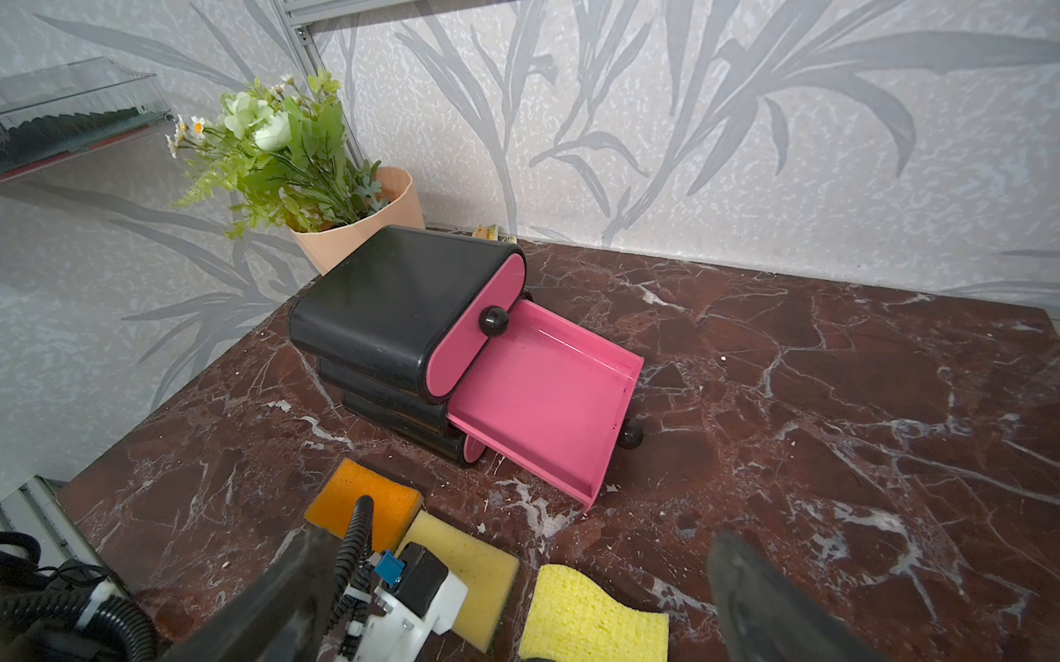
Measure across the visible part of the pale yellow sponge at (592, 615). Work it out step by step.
Physical span ≈ 11.1 cm
Edges: (529, 610), (668, 623)
Span in the image = sqrt((668 - 529)^2 + (623 - 610)^2) = 140 px
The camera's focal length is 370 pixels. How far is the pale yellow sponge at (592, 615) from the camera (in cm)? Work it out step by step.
Depth = focal length * physical span / span in the image = 370 * 11.1 / 140 = 29.3 cm
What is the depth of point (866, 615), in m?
0.294
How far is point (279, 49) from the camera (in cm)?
70.4
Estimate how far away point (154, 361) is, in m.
0.642
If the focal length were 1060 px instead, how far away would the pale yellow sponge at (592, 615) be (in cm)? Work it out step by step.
Depth = focal length * physical span / span in the image = 1060 * 11.1 / 140 = 84.0 cm
